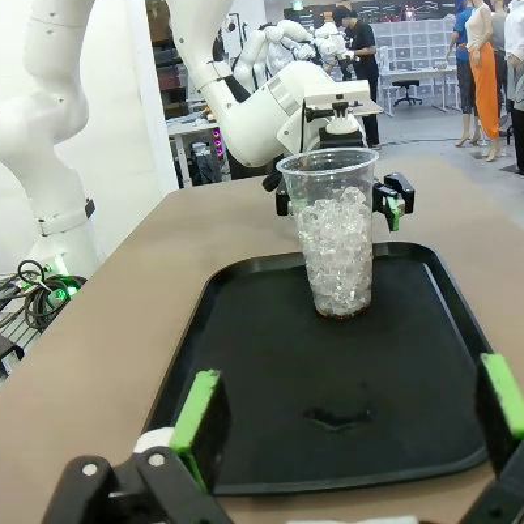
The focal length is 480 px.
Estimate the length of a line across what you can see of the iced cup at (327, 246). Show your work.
True span ≈ 15.6 cm
Endpoints: (327, 149), (327, 315)
Span in pixels = 315 - 149 = 166 px
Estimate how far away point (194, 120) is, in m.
3.207
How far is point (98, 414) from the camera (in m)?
0.337
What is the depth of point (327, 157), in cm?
45.1
